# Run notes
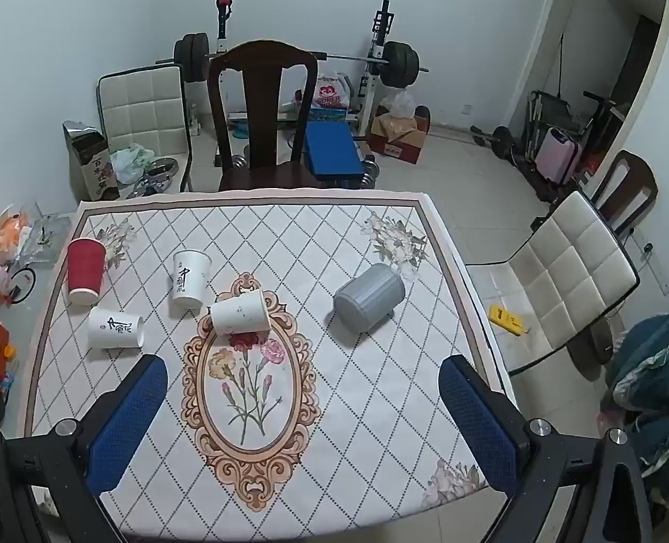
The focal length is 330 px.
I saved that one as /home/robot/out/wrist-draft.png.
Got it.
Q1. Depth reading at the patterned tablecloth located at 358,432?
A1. The camera is 45.8 centimetres from the patterned tablecloth located at 358,432.

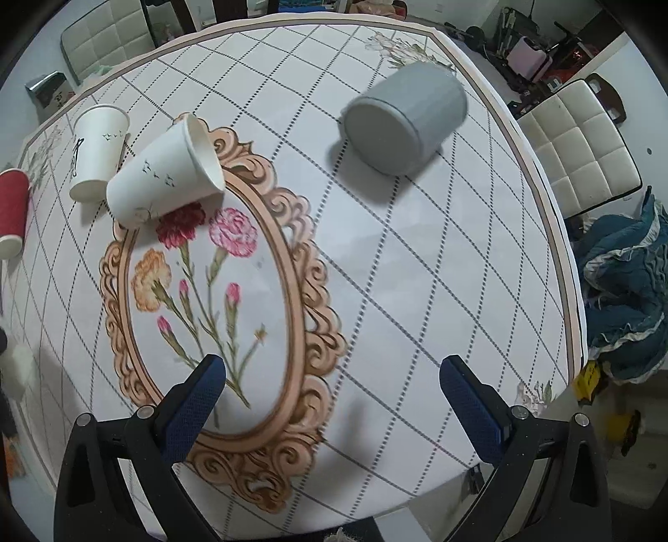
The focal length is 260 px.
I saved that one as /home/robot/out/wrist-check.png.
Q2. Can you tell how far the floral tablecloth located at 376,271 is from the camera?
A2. 20.9 centimetres or so.

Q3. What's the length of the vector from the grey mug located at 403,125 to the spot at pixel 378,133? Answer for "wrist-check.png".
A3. My estimate is 2.7 centimetres.

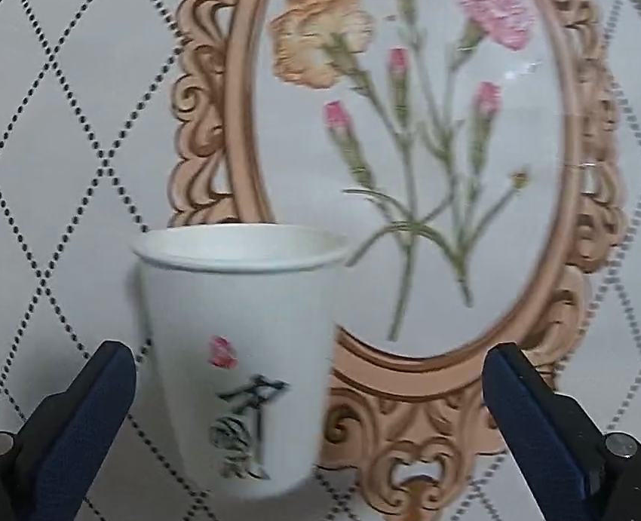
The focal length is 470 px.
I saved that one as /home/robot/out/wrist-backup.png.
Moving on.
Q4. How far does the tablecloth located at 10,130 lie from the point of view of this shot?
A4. The tablecloth located at 10,130 sits about 18.0 centimetres away.

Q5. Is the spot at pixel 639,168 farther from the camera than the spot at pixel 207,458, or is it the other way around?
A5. The spot at pixel 639,168 is more distant.

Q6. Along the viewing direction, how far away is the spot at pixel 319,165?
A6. Roughly 18.9 centimetres.

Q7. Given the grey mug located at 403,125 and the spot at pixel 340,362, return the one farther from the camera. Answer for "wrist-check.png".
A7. The spot at pixel 340,362.

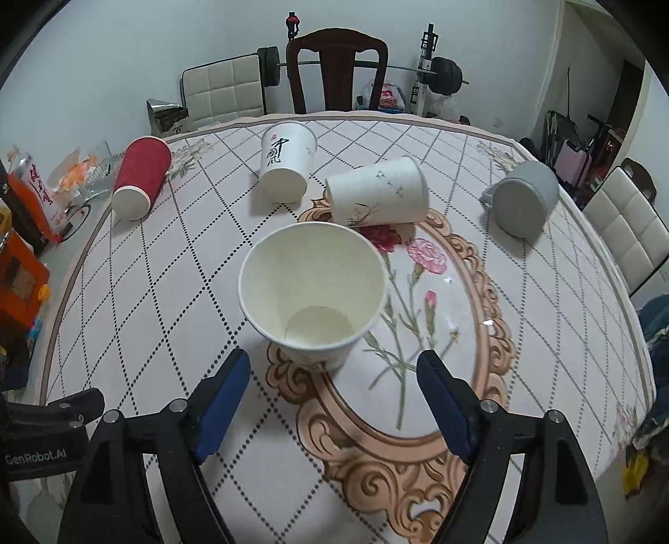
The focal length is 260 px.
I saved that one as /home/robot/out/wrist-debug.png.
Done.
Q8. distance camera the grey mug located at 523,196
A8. It's about 22.4 centimetres away.

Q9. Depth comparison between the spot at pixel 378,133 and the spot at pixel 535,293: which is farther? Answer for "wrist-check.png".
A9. I'd go with the spot at pixel 535,293.

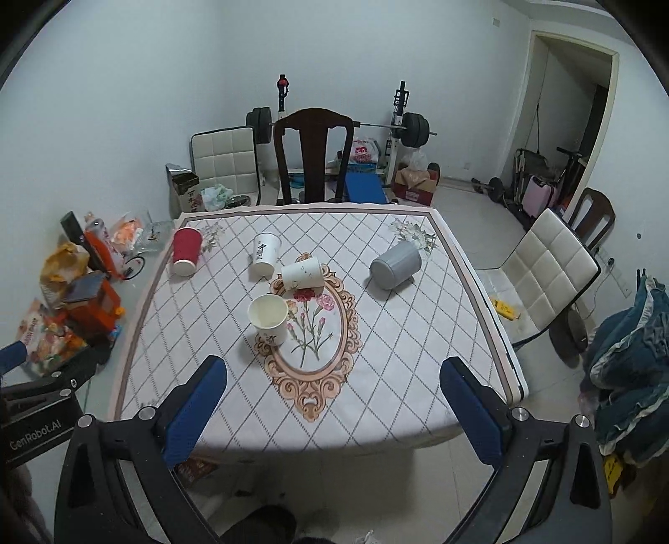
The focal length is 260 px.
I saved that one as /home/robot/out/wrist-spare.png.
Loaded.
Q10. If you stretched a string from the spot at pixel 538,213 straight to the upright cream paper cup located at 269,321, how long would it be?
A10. 293.4 centimetres or so.

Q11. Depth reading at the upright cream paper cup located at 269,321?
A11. 44.7 centimetres or so.

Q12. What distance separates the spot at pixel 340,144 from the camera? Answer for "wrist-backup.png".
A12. I'd estimate 18.9 centimetres.

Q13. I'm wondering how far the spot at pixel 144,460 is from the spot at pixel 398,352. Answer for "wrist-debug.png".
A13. Straight line: 23.0 centimetres.

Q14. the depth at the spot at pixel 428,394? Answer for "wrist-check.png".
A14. The spot at pixel 428,394 sits about 20.3 centimetres away.

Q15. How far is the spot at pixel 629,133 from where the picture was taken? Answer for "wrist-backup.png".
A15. Approximately 19.5 centimetres.

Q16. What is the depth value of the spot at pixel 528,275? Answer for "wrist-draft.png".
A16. Its depth is about 105.5 centimetres.

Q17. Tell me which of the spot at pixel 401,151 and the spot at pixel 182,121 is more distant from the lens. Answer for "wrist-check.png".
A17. That's the spot at pixel 401,151.

